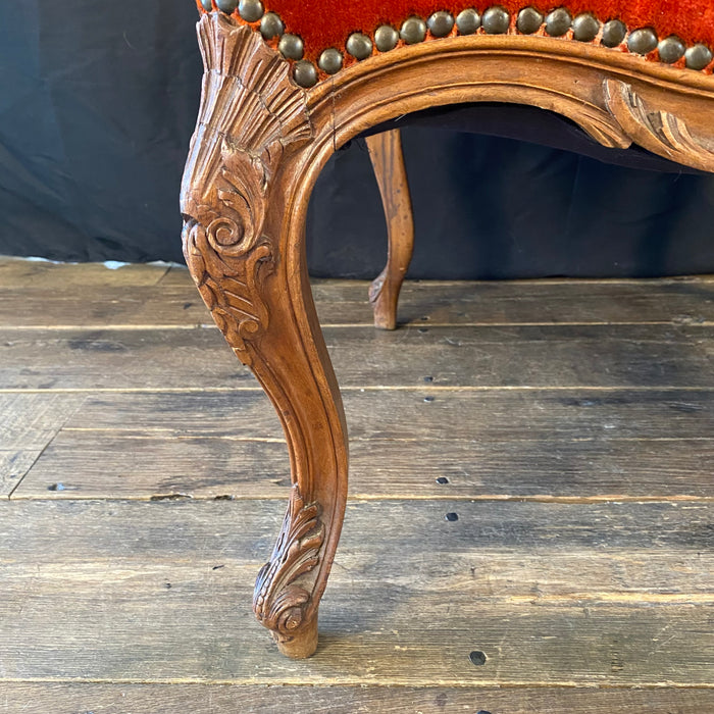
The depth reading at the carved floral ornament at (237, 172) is 19.9 inches.
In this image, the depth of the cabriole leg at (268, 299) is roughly 21.3 inches.
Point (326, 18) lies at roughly 19.5 inches from the camera.
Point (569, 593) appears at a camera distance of 26.6 inches.
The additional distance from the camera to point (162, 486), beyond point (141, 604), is 4.7 inches.
